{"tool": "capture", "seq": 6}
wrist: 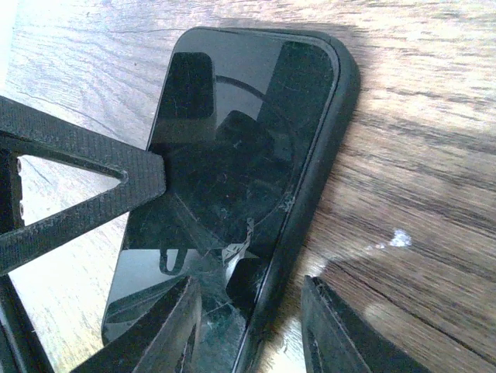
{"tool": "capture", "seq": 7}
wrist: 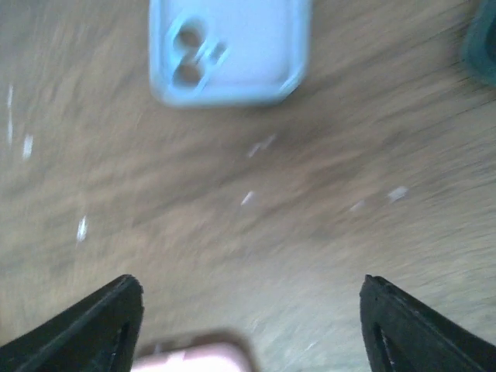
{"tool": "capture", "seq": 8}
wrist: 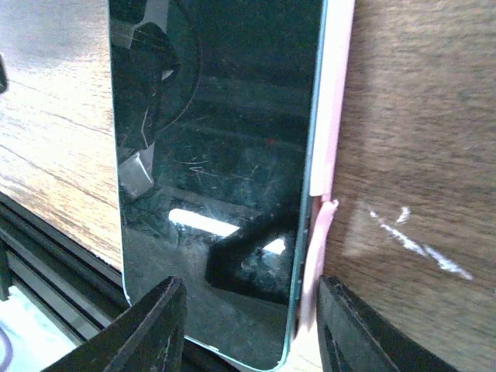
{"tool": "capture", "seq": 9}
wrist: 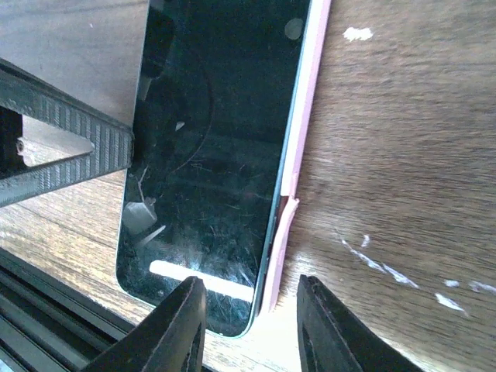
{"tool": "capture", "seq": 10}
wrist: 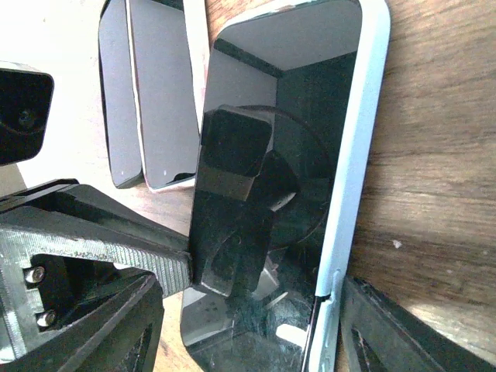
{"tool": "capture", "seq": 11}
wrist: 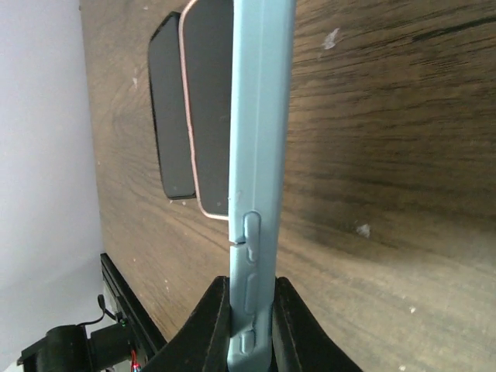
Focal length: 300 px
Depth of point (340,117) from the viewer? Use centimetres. 13.5
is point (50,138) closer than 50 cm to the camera nope
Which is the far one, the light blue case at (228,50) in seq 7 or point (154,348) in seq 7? point (154,348) in seq 7
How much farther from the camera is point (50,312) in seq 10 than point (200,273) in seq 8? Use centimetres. 2.7
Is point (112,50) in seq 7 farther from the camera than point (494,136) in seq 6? yep
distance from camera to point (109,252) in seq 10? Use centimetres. 12.5
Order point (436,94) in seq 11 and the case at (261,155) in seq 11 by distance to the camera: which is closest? case at (261,155) in seq 11
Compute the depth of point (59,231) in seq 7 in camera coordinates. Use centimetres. 18.8
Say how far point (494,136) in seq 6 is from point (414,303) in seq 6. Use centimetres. 4.6
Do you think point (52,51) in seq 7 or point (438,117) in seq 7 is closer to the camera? point (438,117) in seq 7
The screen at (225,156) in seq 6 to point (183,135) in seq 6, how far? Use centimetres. 2.4
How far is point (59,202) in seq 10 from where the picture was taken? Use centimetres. 15.2
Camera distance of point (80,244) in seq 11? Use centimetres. 73.7
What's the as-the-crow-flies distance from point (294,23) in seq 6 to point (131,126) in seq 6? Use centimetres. 10.8
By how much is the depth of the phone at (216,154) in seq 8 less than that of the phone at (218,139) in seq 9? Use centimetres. 3.1
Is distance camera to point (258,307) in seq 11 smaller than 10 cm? yep
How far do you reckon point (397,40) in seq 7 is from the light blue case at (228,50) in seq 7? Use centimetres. 7.7
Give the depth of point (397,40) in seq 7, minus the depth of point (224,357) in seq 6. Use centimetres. 3.4
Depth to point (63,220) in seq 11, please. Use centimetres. 70.8
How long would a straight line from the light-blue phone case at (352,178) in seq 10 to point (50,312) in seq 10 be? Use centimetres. 13.4
